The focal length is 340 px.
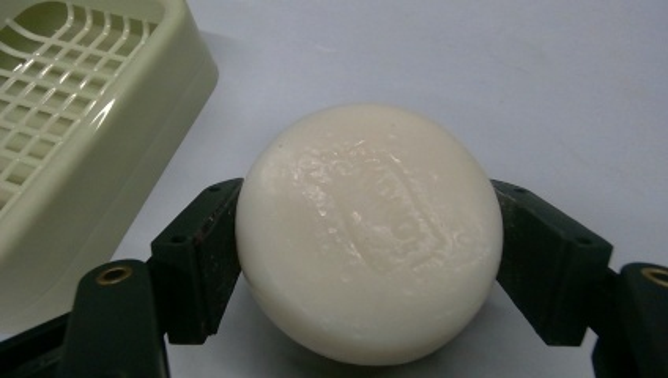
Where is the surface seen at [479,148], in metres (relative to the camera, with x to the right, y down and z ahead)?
(0.057, -0.015, 0.133)

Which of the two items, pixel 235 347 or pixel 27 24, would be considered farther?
pixel 27 24

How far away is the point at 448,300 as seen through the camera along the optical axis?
68 mm

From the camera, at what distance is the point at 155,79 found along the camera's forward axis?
0.111 meters

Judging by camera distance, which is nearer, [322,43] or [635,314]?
[635,314]

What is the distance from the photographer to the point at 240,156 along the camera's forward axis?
130mm

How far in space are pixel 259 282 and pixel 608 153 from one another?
0.141 meters

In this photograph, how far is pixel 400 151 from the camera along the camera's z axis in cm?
8.0

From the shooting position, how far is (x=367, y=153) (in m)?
0.080

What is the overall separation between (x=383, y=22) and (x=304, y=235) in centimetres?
13.0

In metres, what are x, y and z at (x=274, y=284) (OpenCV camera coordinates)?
(-0.012, 0.020, 0.072)

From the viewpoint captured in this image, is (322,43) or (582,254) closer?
(582,254)

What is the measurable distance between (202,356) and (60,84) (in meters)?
0.110

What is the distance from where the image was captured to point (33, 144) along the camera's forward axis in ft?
0.369

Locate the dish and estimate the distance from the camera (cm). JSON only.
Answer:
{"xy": [118, 150], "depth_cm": 10.4}

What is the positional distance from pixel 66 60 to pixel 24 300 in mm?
90

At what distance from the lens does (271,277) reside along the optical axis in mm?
72

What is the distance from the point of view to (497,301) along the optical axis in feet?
0.352
